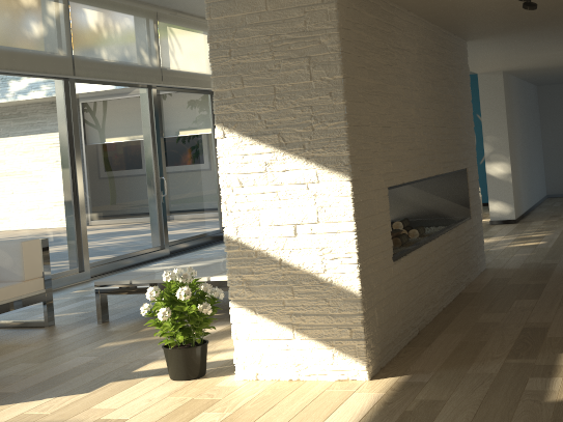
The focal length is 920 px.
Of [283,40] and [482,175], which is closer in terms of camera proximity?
[283,40]

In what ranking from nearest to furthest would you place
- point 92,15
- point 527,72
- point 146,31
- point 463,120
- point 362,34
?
point 362,34 < point 463,120 < point 92,15 < point 146,31 < point 527,72

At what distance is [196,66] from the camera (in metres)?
12.0

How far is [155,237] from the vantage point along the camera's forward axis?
36.3ft

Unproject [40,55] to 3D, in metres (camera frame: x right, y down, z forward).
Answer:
(-2.32, -1.50, 8.84)

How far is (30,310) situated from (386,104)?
4050 millimetres

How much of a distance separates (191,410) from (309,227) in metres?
1.01

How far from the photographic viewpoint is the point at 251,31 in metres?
4.49

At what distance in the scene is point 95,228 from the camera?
9897 millimetres

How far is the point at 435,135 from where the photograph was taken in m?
6.28

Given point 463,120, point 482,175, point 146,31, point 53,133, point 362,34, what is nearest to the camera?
point 362,34

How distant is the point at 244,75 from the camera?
452 centimetres

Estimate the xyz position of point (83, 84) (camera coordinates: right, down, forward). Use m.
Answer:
(-2.11, -1.35, 9.79)

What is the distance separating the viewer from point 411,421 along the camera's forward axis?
12.2 feet

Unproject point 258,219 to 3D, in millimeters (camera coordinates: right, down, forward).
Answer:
(-112, 39, 4560)

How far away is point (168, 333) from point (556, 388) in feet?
6.26

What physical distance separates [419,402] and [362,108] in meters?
1.48

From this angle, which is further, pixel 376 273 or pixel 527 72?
pixel 527 72

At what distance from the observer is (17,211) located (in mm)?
8528

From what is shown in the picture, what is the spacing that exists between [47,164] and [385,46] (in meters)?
4.83

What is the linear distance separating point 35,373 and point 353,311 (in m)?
1.96

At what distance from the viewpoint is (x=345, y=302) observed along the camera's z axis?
14.6ft
